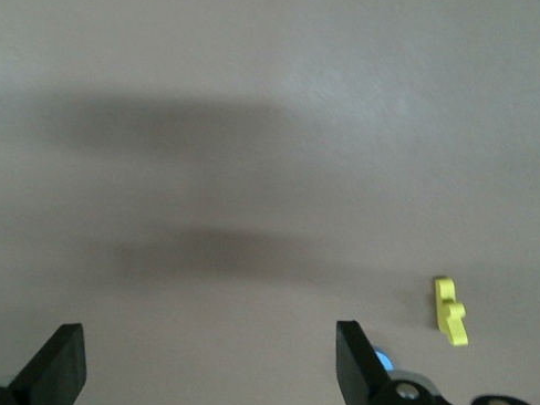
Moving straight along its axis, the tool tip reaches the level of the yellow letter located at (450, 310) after 3 in.
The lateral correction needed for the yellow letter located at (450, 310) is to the right.
